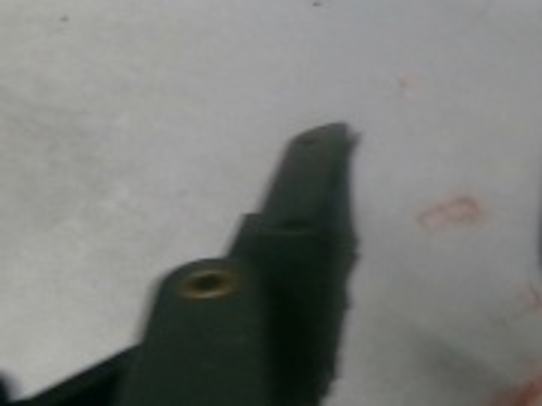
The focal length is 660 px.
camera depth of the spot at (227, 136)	17.7 cm
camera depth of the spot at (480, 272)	13.4 cm
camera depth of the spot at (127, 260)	15.8 cm
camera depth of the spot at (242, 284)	7.4 cm
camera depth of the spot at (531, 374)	11.8 cm
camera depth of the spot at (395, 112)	16.9 cm
